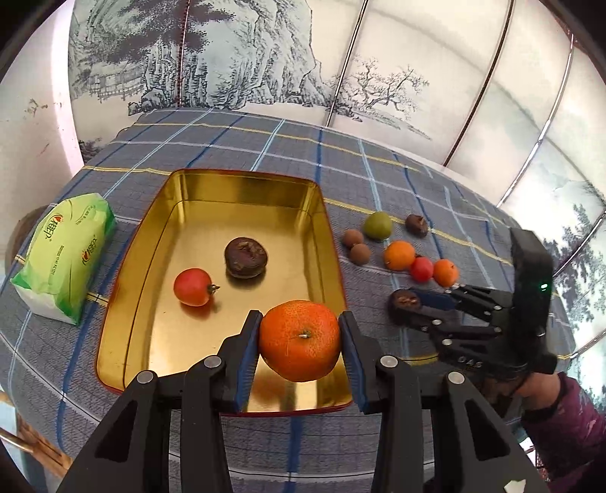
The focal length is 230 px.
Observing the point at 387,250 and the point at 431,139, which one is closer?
the point at 387,250

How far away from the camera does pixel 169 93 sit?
1.648 ft

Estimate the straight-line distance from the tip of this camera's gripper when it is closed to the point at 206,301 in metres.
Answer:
0.09

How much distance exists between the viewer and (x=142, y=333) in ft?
0.52

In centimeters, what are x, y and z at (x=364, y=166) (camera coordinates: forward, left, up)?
(44.2, -13.0, 18.7)

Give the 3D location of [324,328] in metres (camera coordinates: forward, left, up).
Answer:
(0.097, -0.010, -0.030)

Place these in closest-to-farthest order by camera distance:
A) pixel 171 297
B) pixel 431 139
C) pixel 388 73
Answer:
pixel 171 297 < pixel 388 73 < pixel 431 139

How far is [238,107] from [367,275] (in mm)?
655

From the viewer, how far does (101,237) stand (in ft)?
0.58

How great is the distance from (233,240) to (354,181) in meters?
0.27

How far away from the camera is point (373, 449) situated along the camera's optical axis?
137mm

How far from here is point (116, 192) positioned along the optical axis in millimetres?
253

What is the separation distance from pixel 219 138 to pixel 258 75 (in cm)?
32.7

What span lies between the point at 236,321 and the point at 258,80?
680 millimetres

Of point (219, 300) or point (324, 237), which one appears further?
point (324, 237)

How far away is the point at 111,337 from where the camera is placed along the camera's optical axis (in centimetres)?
11.7

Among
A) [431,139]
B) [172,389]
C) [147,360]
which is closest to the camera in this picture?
[172,389]

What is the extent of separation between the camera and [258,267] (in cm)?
21.0

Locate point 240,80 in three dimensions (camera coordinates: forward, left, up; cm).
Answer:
(53.0, 18.2, 52.5)

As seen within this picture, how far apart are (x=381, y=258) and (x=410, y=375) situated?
22.6 centimetres

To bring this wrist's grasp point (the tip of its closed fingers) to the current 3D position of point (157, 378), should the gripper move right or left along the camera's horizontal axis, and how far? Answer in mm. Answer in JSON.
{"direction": "left", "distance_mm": 51}

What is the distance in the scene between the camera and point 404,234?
1.053 ft

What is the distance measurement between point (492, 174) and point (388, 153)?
0.67m

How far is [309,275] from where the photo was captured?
23.7 cm

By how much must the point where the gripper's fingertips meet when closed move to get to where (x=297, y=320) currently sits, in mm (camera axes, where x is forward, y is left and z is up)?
(-33, 1, 8)

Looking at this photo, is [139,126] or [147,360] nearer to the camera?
[147,360]

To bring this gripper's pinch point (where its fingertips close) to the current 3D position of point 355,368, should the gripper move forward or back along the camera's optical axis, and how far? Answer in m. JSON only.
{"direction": "back", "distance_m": 0.055}
